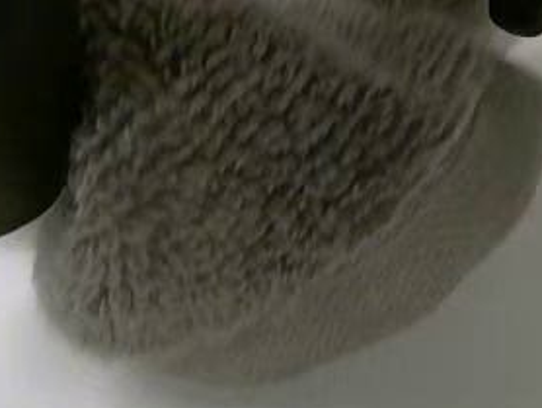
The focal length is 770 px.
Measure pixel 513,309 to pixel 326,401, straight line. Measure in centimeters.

roughly 4.4 centimeters

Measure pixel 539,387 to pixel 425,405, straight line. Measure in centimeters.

roughly 2.3 centimeters

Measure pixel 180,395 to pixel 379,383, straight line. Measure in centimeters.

roughly 3.6 centimeters

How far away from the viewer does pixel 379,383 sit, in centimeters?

Maybe 14.4 centimeters.

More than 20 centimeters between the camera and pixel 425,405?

no

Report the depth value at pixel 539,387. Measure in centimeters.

About 14.6 centimeters.

